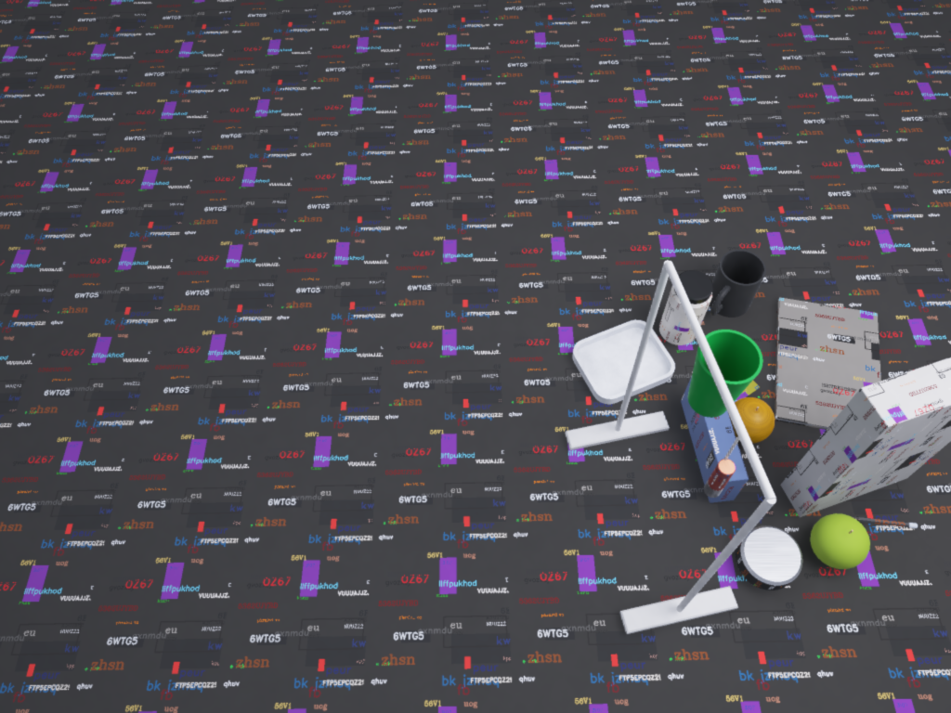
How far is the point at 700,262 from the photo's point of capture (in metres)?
1.399

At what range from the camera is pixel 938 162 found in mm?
1514

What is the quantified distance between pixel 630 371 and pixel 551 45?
0.845m

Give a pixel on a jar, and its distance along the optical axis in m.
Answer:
(674,314), 1.242 m

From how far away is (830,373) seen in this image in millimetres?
1263

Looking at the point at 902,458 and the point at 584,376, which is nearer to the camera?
the point at 902,458

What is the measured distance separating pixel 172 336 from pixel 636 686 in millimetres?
929

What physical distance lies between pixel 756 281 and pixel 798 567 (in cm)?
48.2

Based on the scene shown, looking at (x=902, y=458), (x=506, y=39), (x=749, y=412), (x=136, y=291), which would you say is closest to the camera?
(x=902, y=458)

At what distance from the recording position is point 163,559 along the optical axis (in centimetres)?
113.5

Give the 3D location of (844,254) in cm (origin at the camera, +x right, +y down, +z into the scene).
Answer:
(66.7, -18.4, 140.1)

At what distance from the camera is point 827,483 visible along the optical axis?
1049 millimetres

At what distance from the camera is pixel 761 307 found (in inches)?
52.94

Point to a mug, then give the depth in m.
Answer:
(732,292), 1.281 m

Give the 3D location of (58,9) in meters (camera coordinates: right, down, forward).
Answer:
(-0.982, -0.818, 1.829)

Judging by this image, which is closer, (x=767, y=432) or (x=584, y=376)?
(x=767, y=432)

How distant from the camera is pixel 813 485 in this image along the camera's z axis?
42.69 inches

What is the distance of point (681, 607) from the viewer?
1.051 m

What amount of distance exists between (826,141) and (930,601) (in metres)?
0.905
